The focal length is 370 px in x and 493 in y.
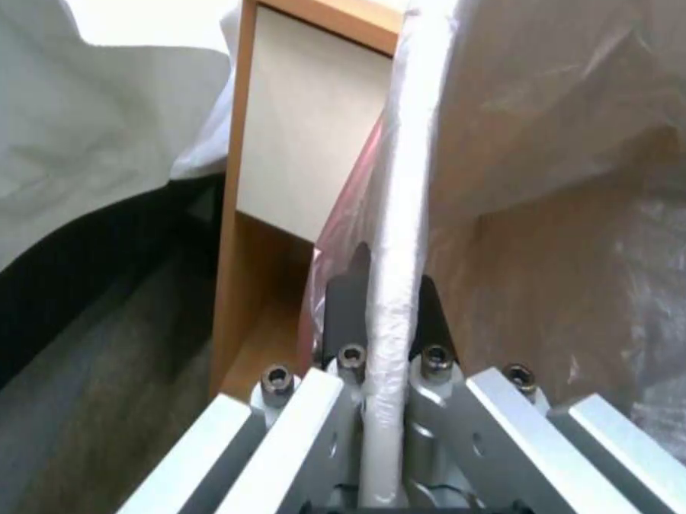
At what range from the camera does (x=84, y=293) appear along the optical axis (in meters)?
0.35

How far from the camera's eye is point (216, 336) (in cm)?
46.0

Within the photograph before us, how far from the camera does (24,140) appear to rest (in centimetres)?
17.9

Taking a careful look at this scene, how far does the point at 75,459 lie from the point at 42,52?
1.440 feet

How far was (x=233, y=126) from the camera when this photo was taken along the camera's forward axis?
35.4 centimetres

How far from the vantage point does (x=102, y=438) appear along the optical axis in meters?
0.48

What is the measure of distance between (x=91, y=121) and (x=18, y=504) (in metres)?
0.40

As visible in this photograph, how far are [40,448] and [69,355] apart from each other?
90 millimetres

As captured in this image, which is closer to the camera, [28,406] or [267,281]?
[28,406]

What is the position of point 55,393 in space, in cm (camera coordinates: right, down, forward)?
(-36.1, 12.9, 45.7)

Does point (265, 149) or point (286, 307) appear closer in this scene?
point (265, 149)

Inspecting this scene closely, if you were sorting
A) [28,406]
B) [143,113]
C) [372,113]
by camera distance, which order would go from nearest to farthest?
[143,113] < [372,113] < [28,406]

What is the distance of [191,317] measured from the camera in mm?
664

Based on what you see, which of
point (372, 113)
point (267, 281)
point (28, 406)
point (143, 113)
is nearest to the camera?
point (143, 113)

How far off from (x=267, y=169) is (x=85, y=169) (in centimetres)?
15.5

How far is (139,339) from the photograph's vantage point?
0.60 m

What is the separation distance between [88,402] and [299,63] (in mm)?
466

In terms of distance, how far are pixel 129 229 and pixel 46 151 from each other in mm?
209

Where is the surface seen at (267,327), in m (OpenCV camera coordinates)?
(-0.122, 0.086, 0.603)

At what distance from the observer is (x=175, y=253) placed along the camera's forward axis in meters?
0.76

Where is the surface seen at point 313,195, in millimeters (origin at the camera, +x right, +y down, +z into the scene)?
(-27, -42, 340)

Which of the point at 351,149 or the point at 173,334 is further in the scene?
the point at 173,334

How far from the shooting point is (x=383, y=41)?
276 millimetres
